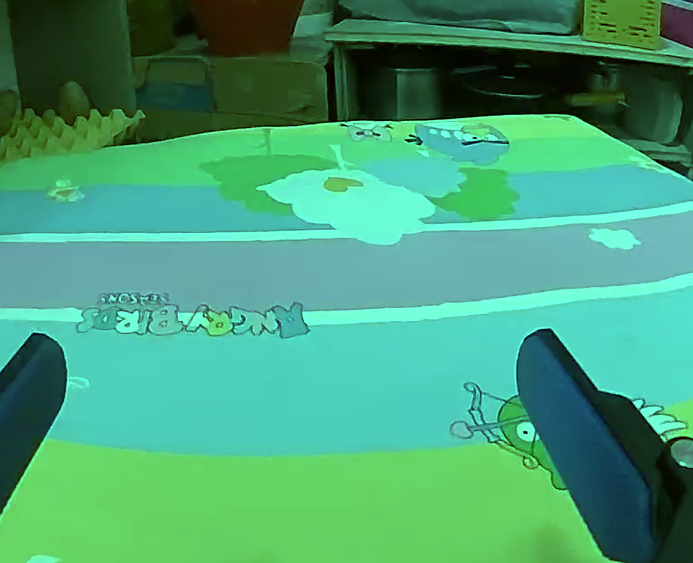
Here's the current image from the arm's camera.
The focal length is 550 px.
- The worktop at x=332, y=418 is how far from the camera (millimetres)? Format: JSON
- {"value_mm": 252}
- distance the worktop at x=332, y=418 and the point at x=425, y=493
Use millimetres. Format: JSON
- {"value_mm": 60}
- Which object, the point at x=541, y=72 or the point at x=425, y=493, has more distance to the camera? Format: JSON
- {"value": "point at x=541, y=72"}
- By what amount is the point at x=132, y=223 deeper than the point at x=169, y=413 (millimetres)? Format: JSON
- {"value_mm": 169}
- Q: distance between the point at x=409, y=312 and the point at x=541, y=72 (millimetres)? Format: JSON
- {"value_mm": 898}
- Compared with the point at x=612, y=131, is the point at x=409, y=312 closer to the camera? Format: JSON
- {"value": true}
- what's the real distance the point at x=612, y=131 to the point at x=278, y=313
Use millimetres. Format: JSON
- {"value_mm": 961}
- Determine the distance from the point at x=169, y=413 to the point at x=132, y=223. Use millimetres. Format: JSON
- {"value_mm": 221}
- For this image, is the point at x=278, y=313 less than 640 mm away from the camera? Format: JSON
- {"value": true}
